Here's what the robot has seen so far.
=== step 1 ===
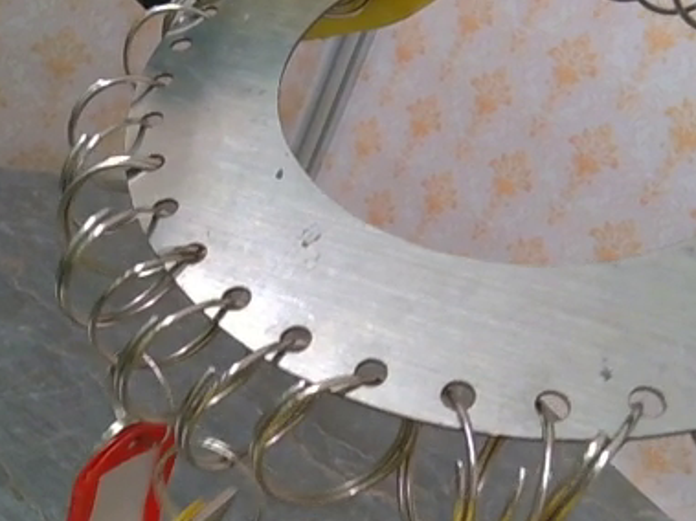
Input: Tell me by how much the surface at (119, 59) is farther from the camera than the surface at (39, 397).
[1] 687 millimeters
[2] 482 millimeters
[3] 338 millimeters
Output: 3
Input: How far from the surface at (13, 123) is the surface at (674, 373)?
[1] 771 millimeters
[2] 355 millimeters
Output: 1
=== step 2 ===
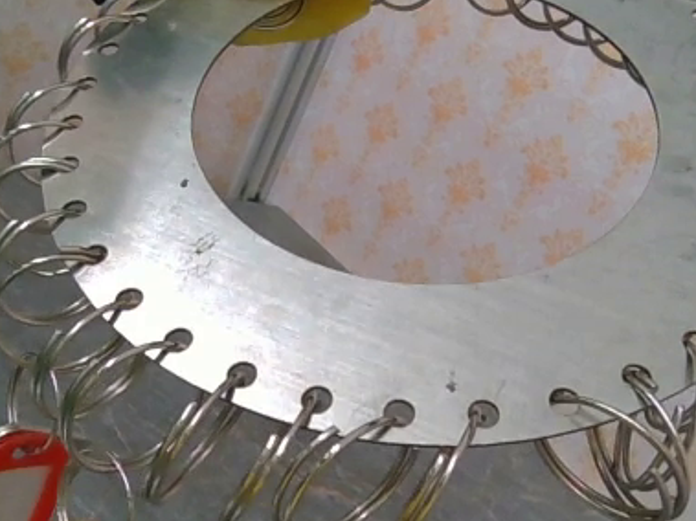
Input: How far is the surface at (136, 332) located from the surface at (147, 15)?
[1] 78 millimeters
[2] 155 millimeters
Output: 1
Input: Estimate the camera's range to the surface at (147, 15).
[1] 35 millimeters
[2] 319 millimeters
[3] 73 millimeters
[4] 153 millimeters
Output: 4
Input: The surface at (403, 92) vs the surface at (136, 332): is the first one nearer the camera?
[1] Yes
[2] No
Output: 2
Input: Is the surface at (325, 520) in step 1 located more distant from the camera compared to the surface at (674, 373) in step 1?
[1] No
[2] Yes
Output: 2
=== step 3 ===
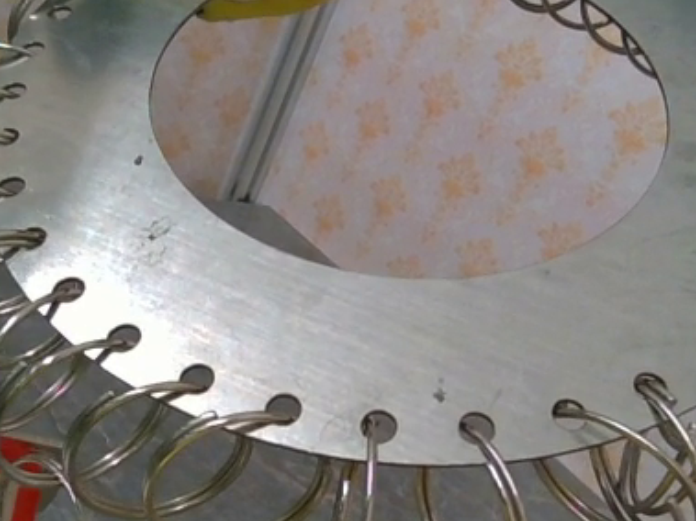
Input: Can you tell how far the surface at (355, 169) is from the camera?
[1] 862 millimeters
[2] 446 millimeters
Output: 1
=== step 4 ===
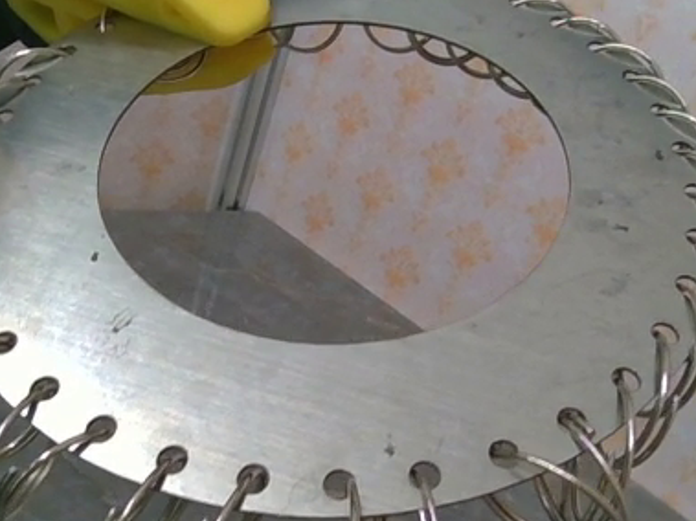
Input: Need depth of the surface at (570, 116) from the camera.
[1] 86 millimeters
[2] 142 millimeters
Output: 2
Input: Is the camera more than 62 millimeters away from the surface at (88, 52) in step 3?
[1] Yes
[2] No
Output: 1
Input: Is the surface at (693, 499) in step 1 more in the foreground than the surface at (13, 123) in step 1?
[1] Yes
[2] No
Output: 1
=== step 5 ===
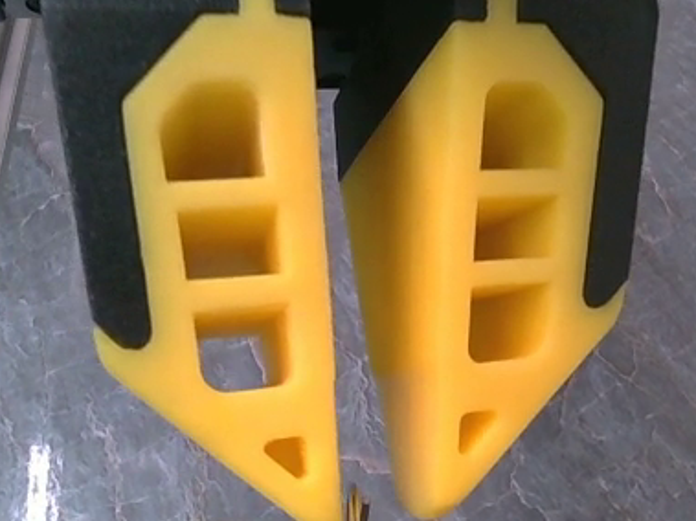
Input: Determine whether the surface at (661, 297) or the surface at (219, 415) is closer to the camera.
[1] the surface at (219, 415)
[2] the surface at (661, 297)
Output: 1
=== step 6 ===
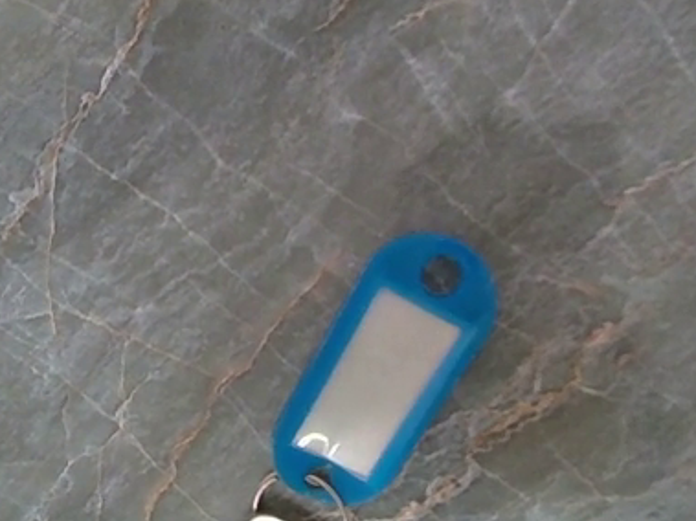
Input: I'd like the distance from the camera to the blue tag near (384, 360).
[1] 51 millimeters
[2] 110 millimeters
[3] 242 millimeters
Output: 2
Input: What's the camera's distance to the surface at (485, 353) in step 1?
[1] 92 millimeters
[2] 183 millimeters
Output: 1
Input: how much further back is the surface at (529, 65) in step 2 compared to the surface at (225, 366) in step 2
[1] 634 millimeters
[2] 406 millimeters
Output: 1
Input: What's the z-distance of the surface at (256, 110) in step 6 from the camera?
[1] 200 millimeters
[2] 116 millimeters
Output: 2
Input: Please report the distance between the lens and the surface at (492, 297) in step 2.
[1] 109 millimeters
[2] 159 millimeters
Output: 1
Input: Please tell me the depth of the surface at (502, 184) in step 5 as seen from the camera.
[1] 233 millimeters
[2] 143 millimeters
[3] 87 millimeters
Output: 3
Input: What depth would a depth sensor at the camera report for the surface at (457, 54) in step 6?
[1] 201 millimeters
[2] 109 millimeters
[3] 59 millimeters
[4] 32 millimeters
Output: 2
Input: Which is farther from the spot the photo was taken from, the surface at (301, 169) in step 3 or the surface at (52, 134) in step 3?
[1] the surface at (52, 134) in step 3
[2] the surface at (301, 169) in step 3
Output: 2
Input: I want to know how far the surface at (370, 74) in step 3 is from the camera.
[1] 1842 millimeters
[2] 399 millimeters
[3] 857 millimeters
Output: 3
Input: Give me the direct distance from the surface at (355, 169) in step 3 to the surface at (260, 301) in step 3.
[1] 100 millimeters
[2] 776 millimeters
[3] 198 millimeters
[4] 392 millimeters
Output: 2
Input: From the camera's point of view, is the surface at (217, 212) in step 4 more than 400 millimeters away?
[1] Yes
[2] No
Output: 1
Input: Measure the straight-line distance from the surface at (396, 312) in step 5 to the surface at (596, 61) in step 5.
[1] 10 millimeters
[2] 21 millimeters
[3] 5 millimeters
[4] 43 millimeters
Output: 4
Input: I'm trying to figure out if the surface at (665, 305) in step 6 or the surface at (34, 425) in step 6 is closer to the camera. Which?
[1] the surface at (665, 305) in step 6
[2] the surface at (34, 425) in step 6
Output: 1
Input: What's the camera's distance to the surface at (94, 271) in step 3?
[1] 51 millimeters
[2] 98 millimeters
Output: 2
